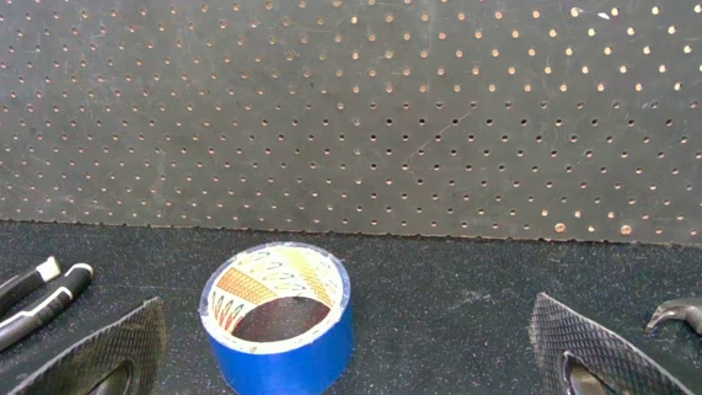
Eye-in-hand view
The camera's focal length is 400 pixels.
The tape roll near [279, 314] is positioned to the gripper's left.
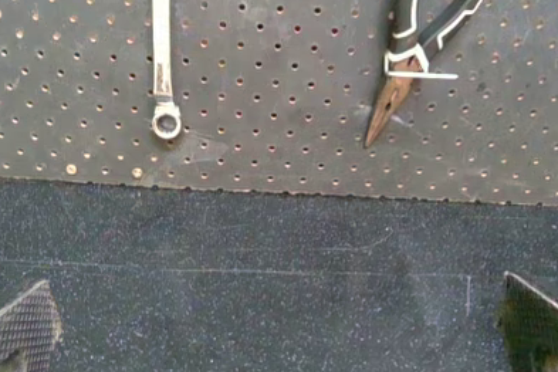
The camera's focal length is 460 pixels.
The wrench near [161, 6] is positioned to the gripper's left.
